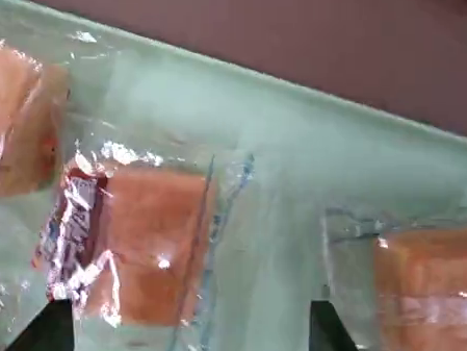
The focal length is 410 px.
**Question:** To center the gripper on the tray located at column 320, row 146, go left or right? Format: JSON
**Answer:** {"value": "right"}

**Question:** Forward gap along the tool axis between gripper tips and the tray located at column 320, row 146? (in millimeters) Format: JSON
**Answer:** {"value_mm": 75}

